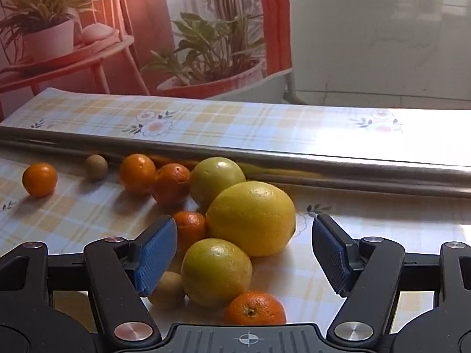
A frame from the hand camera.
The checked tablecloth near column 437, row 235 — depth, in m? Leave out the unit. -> 0.258
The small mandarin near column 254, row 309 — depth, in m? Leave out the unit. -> 0.204
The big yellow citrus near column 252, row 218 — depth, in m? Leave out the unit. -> 0.249
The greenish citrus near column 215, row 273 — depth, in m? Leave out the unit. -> 0.222
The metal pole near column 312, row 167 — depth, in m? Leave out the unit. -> 0.317
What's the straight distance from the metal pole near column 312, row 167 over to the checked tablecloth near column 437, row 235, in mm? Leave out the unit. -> 121
